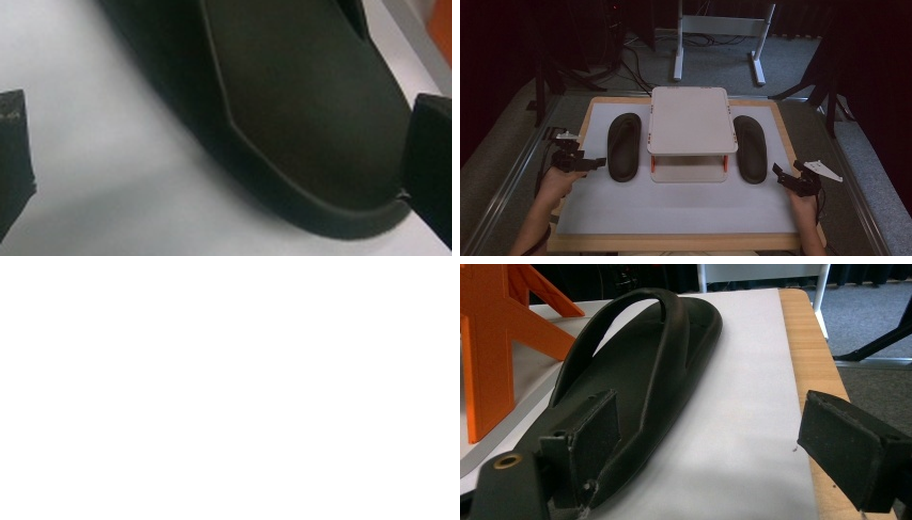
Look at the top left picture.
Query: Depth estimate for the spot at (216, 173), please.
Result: 7.2 inches.
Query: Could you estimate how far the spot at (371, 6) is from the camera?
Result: 9.4 inches.
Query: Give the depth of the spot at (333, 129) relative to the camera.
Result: 7.0 inches.
